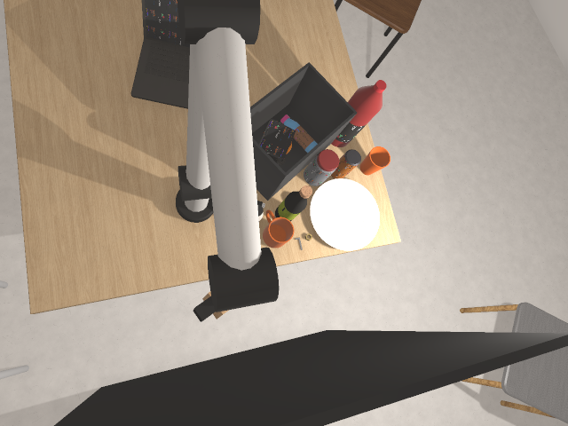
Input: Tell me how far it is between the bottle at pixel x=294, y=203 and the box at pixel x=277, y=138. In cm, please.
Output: approx 18.7 cm
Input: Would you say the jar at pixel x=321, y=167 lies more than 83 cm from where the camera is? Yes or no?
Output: Yes.
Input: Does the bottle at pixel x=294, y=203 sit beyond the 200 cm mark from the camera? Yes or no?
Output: No.
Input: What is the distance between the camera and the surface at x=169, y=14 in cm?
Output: Depth: 120.7 cm.
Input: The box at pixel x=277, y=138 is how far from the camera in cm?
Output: Approximately 113.9 cm.
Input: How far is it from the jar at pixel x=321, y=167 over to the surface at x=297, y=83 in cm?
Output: About 27.2 cm apart.
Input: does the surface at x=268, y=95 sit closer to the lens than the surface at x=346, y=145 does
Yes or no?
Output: Yes.
